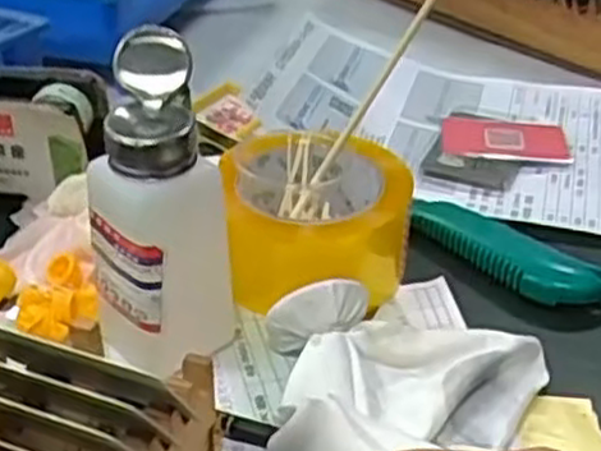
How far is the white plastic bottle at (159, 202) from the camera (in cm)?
41.9
